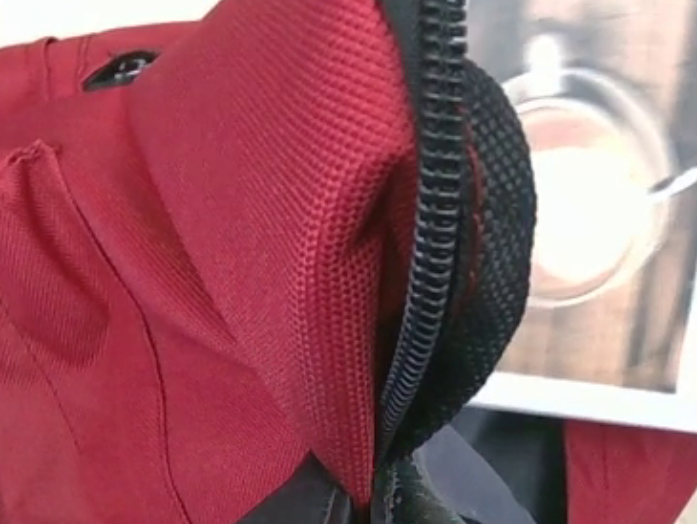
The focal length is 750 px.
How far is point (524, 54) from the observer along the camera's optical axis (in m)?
0.260

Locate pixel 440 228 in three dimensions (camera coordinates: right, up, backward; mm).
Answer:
(11, 4, -88)

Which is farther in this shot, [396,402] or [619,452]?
[619,452]

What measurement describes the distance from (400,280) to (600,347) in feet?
0.594

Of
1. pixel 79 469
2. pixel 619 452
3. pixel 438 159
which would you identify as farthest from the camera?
pixel 619 452

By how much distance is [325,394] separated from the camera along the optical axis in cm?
10.0

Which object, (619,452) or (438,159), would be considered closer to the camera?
(438,159)

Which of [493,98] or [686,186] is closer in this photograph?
[493,98]

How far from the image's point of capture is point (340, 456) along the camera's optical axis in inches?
4.14

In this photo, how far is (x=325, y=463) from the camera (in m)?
0.108

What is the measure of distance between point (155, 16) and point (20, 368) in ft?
0.634

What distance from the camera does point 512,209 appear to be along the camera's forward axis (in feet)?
0.327

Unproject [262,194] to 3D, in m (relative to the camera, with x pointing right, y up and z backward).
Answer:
(-0.012, 0.009, -0.106)

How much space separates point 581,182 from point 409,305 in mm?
185

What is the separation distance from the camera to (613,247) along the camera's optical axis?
25.8 centimetres

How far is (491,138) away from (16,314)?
0.201 m

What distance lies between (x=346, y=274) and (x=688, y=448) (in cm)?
28.9

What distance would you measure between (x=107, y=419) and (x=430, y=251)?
19.0 centimetres

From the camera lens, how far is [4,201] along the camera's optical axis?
246mm

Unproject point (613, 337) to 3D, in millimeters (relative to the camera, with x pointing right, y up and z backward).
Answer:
(94, -27, -257)

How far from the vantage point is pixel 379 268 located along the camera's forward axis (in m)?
0.097

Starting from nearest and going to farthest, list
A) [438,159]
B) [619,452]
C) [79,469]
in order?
1. [438,159]
2. [79,469]
3. [619,452]

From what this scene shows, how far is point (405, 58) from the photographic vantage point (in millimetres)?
87
